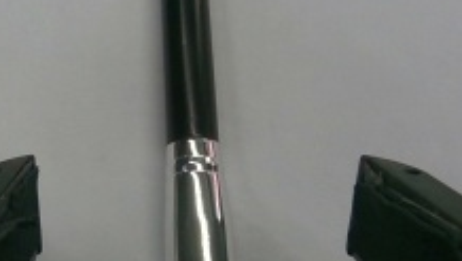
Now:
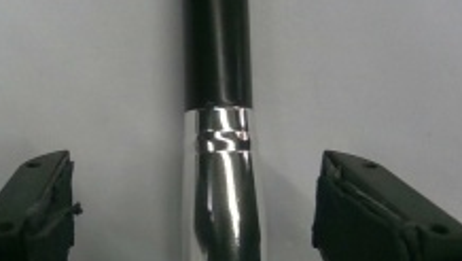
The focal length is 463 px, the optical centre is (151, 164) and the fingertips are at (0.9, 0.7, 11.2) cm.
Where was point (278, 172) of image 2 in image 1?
[243, 196]
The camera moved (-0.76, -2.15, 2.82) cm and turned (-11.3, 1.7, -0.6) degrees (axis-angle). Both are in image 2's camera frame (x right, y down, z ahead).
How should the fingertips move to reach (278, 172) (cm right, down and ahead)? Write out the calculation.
Match in image 1: (243, 196)
Lens distortion: small
Without the rotation = (243, 196) rotated by (11.3, -1.7, 0.6) degrees = (229, 105)
Disparity in y = 105 - 172 = -67 px
Pixels from centre = 105 - 164 = -59 px
Depth = (focal length × move down - pixels from centre × move ahead) / disparity = (463 × (-2.15) - (-59) × 2.82) / (-67) = (-995.45 - (-166.38)) / (-67) = -829.07 / (-67) = 12.4 cm
Right of the camera = (x - centre x) × depth / focal length = (278 - 151) × 12.4 / 463 = 3.4 cm
Down from the camera = (y - centre y) × depth / focal length = (172 - 164) × 12.4 / 463 = 0.2 cm
Offset = (right, down, depth) - fingertips = (3.4, 0.2, 12.4) - (0.9, 0.7, 11.2) = (2.5, -0.5, 1.2) cm
Is that point where the fingertips would close? maybe
